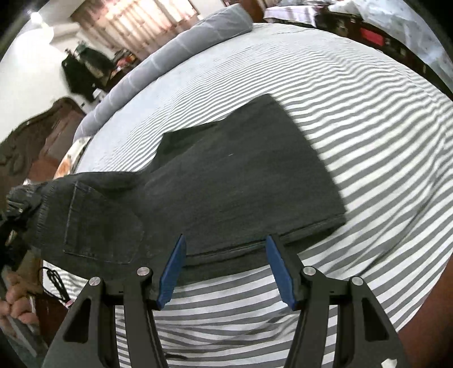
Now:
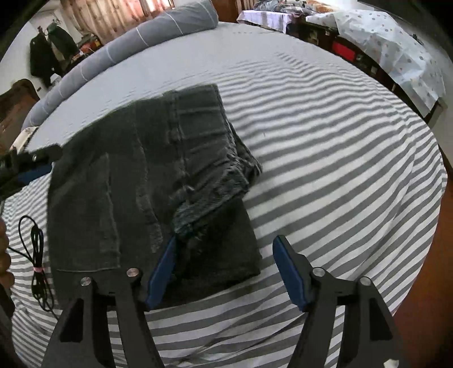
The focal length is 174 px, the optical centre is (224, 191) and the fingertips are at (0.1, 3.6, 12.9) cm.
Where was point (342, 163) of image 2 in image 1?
[391, 142]
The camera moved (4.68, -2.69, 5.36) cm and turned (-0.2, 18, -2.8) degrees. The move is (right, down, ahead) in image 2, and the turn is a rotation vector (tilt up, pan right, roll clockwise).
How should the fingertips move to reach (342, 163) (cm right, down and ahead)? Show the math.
Same point in image 1: (391, 142)
Lens distortion: too large to triangulate
Estimated depth ≈ 15.1 cm
Right of the camera ≈ 12.5 cm
Down from the camera ≈ -3.0 cm
Offset = (right, down, depth) - fingertips = (12.5, -3.0, 15.1) - (0.1, 3.6, 12.9) = (12.4, -6.6, 2.2) cm
Between the fingers? no
